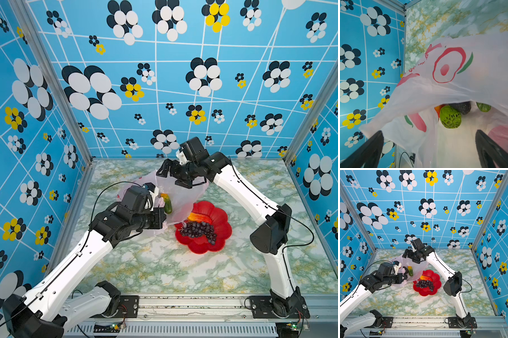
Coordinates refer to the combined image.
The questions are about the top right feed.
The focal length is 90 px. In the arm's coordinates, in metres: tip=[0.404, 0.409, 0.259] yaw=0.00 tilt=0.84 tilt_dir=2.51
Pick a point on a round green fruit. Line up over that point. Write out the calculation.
Round green fruit: pixel (450, 118)
Spot straight below the gripper: (479, 103)
Gap right in the picture ~ -0.070 m
Gap up in the picture ~ -0.049 m
Picture right, in the arm's axes = (cos(yaw), sin(yaw)) = (cos(0.00), sin(0.00)) = (1.000, 0.000)
Picture up, in the arm's axes = (-sin(yaw), cos(yaw)) = (0.000, 1.000)
Move = gap right * picture right + gap up * picture up = -0.070 * (1.000, 0.000) + (-0.049) * (0.000, 1.000) = (-0.070, -0.049) m
New position = tip + move = (0.404, 0.409) + (-0.070, -0.049) = (0.334, 0.360) m
Distance to move = sqrt((-0.070)**2 + (-0.049)**2) = 0.085 m
Lined up before the move (within 0.02 m)? 0.085 >= 0.02, so no
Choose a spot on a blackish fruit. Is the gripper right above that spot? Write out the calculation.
Blackish fruit: pixel (460, 107)
Spot straight below the gripper: (479, 103)
Gap right in the picture ~ -0.048 m
Gap up in the picture ~ -0.019 m
Picture right, in the arm's axes = (cos(yaw), sin(yaw)) = (cos(0.00), sin(0.00)) = (1.000, 0.000)
Picture up, in the arm's axes = (-sin(yaw), cos(yaw)) = (0.000, 1.000)
Move = gap right * picture right + gap up * picture up = -0.048 * (1.000, 0.000) + (-0.019) * (0.000, 1.000) = (-0.048, -0.019) m
New position = tip + move = (0.404, 0.409) + (-0.048, -0.019) = (0.356, 0.390) m
Distance to move = sqrt((-0.048)**2 + (-0.019)**2) = 0.052 m
Lined up (within 0.02 m)? 0.052 >= 0.02, so no
